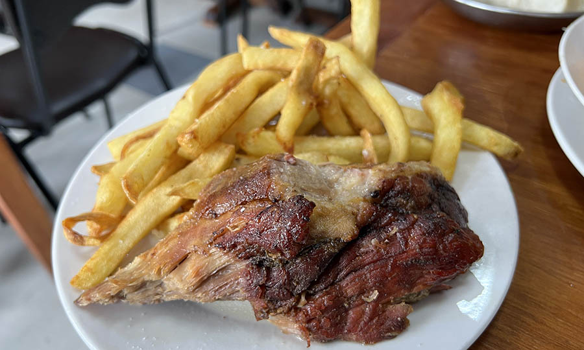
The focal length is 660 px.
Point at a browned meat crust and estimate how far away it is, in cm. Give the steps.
Position in the image: (309, 249)
Opposite edges: (76, 301), (472, 233)
Size in the image = √((472 − 76)² + (301 − 233)²) = 402 px
True size ≈ 18.6 cm
Distance = focal length × true size / size in the image = 660 × 18.6 / 402 = 30.5 cm
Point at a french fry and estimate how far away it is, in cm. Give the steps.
Position in the image: (328, 146)
Opposite edges: (237, 140), (431, 150)
Size in the image = √((431 − 237)² + (150 − 140)²) = 194 px
True size ≈ 10.7 cm
Distance = focal length × true size / size in the image = 660 × 10.7 / 194 = 36.4 cm
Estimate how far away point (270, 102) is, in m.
0.37
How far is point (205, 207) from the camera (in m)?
0.32
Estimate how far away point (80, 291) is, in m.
0.33
